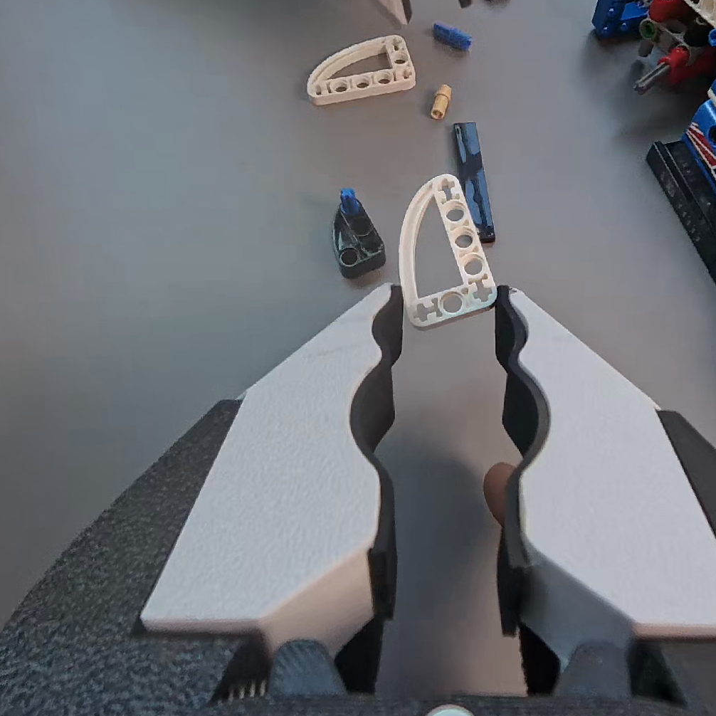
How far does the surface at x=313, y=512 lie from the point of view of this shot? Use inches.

It's about 3.1 in away.

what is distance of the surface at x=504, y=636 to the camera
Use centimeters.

The depth is 14.5 cm.

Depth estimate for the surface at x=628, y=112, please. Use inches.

It's 7.7 in away.

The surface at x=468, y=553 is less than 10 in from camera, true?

yes

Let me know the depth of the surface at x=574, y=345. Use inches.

Roughly 4.1 in.

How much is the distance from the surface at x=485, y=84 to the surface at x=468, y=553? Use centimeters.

Approximately 16.5 cm.

